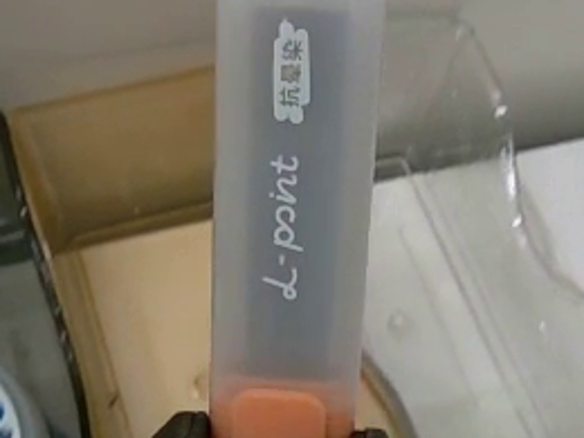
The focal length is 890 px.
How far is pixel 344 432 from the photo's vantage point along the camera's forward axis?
131 millimetres

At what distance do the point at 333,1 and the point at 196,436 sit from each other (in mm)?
66

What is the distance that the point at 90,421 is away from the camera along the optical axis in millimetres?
247

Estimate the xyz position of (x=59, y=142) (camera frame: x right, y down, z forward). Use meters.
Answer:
(-0.075, -0.024, 0.294)

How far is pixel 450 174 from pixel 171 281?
113mm

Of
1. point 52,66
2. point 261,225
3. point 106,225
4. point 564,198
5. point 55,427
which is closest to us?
point 261,225

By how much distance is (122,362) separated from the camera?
30.6cm

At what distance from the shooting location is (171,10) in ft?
0.895

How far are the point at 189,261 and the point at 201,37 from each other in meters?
0.084

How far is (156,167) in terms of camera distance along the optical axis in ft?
1.058

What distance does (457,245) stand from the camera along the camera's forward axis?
1.122 ft

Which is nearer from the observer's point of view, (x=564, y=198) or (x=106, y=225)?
(x=106, y=225)

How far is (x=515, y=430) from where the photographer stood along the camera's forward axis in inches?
11.94

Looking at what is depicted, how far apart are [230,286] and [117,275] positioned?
0.201 m

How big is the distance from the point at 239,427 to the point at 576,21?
0.256m

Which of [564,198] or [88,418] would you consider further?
[564,198]

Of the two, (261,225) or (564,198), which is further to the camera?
(564,198)

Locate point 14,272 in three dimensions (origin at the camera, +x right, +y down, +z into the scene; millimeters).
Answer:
(-100, 20, 323)

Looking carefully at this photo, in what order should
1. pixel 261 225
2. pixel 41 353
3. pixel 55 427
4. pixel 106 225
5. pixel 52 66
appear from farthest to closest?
pixel 106 225 → pixel 41 353 → pixel 52 66 → pixel 55 427 → pixel 261 225

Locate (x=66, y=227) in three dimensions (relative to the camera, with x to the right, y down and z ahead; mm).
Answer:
(-82, 4, 325)

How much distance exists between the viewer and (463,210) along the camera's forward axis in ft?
1.107

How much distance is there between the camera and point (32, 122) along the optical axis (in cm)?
28.2

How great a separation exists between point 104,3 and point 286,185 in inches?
6.16
